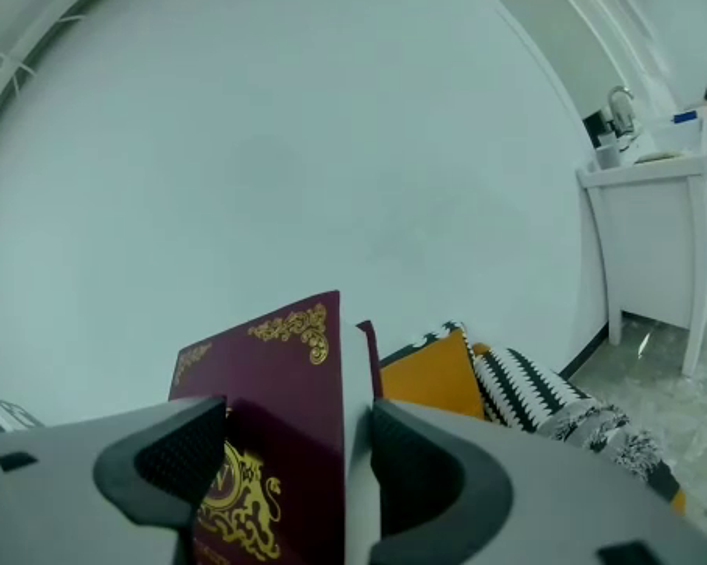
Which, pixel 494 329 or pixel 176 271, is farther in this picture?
pixel 494 329

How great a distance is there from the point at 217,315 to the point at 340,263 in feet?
1.31

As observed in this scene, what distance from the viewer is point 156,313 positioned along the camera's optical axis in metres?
0.59

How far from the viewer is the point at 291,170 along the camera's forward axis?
1.952 ft

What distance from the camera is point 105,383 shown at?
1.913 ft

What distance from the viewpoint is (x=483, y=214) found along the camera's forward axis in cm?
70.1

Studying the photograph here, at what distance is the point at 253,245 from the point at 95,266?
62.5 cm

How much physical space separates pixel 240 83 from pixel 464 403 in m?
1.07

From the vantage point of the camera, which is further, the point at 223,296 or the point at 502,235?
the point at 502,235

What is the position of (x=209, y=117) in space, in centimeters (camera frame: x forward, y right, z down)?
(52.7, -39.9, -50.1)

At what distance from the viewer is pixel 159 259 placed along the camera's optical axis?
56.5 cm

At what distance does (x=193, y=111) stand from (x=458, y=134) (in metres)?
0.81

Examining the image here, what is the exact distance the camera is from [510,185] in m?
0.70

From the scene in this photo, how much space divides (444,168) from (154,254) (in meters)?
0.92

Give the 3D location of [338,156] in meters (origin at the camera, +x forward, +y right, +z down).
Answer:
(0.609, -0.030, -0.348)

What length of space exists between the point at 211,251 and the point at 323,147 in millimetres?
437

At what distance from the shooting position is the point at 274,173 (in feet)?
1.93

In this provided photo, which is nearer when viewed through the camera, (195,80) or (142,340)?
(195,80)

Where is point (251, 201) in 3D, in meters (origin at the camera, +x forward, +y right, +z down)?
(0.589, -0.275, -0.229)

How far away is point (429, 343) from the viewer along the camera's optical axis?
0.67 meters

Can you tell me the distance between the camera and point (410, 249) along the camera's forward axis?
2.229 feet
